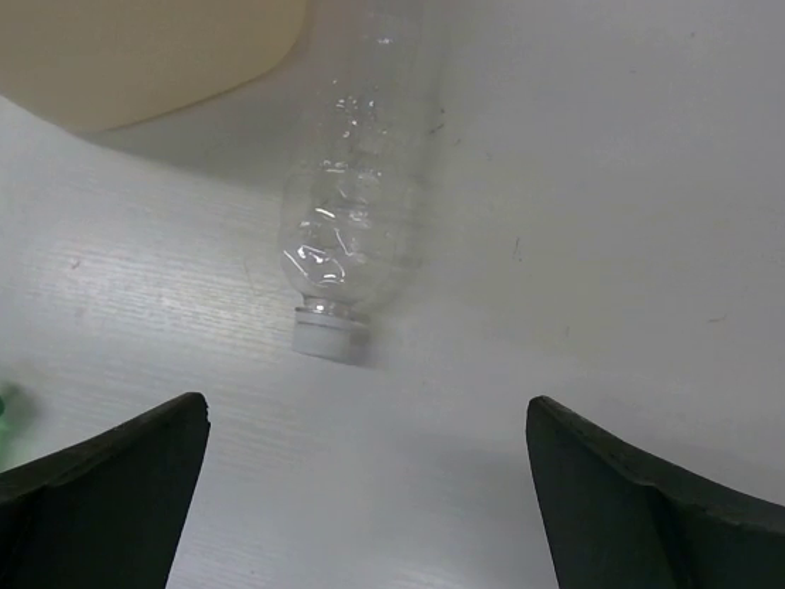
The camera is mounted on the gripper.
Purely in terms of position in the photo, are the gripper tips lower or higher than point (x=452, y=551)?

Higher

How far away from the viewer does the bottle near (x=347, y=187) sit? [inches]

12.9 inches

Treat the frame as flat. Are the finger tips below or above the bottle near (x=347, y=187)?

Below

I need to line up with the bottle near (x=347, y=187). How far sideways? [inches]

Left 0.7 inches

